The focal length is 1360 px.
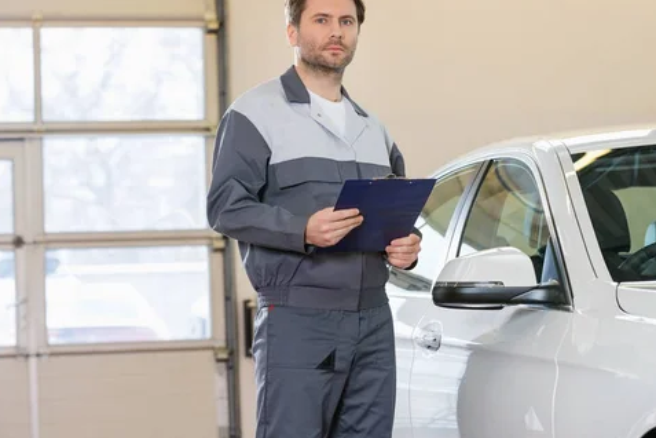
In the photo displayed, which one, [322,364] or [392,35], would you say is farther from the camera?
[392,35]

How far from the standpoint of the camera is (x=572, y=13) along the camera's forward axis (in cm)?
800

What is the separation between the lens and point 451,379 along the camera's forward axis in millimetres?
3626

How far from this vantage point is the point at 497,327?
3.42 meters

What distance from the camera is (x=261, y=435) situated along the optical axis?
3174 mm

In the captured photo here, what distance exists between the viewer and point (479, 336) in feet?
11.5

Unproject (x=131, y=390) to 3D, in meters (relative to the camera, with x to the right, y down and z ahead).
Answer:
(-1.13, 0.99, 7.84)

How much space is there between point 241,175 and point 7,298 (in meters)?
5.01

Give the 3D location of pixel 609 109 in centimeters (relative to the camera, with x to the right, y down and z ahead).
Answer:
(166, -64, 797)

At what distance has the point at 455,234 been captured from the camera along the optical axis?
4029mm

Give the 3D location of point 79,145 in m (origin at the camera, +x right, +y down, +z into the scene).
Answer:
(-1.45, -0.43, 7.92)

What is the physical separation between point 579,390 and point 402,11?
5250 millimetres

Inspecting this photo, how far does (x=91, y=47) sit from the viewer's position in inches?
311

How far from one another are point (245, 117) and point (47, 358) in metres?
4.89

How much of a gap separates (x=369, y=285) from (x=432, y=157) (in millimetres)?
4689

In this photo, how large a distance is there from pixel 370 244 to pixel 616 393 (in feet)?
2.35

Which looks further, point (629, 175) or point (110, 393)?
point (110, 393)

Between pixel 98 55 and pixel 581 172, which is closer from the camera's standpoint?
pixel 581 172

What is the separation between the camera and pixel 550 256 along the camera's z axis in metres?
3.29

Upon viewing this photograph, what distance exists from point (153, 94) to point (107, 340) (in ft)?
4.79

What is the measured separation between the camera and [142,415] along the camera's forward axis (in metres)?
7.82
